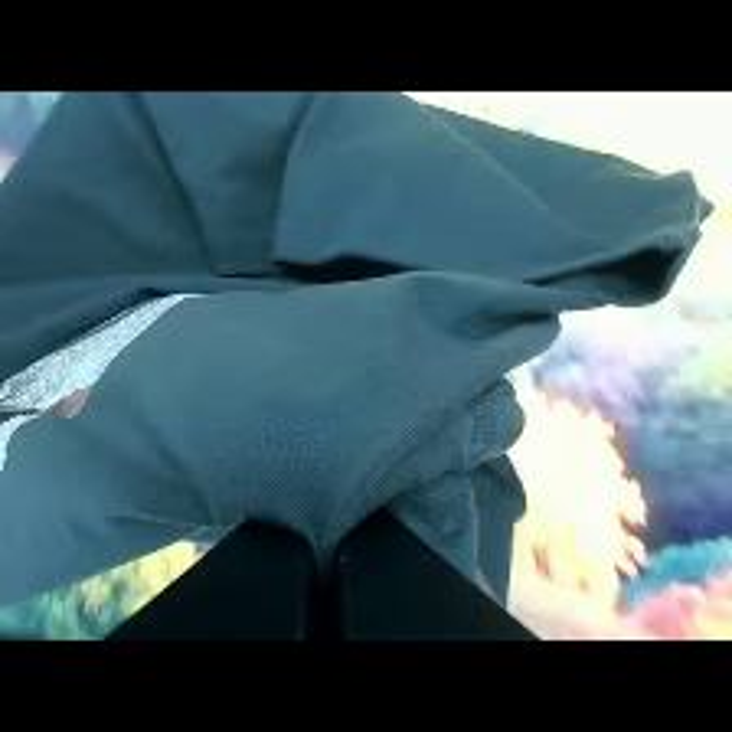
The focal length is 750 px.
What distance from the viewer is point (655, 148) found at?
0.340m

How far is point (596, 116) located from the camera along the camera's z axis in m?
0.345
